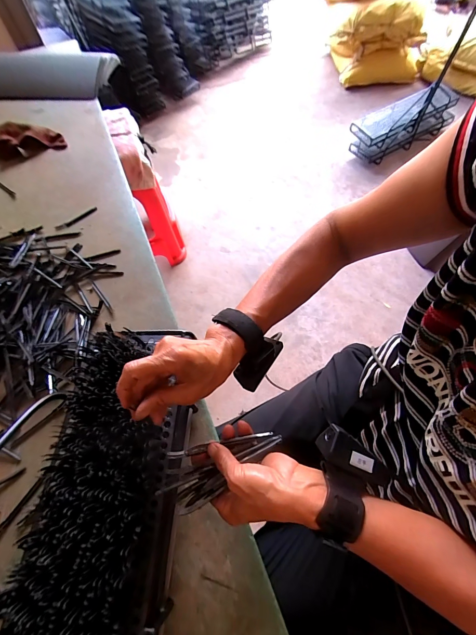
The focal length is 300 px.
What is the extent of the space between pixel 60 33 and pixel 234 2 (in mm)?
868

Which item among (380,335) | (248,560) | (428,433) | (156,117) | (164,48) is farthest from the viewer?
(156,117)

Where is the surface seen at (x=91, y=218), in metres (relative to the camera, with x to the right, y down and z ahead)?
(-0.309, -0.204, 0.652)

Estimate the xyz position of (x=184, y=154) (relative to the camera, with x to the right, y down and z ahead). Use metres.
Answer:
(-0.273, -0.825, 1.599)

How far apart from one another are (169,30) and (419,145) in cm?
132.1

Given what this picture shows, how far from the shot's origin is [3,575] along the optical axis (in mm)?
366

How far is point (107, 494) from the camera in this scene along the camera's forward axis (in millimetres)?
298

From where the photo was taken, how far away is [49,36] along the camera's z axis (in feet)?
5.015

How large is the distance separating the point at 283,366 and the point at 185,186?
39.84 inches

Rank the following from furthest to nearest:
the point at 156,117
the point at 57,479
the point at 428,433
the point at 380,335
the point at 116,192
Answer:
the point at 156,117 > the point at 380,335 > the point at 116,192 > the point at 57,479 > the point at 428,433

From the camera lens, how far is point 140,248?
0.607m

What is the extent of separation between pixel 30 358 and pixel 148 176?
0.731m

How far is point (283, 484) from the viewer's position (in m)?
0.267

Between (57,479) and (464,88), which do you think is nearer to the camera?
(57,479)

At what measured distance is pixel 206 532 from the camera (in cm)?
37.2

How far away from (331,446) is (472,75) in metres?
2.313

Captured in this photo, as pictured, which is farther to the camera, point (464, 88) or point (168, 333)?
point (464, 88)

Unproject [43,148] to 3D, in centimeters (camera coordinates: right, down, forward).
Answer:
(-48.1, -41.2, 77.6)

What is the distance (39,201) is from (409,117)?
63.62 inches

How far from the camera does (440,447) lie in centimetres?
25.5

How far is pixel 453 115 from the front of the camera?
1.586 m

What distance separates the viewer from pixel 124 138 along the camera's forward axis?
95.1 cm
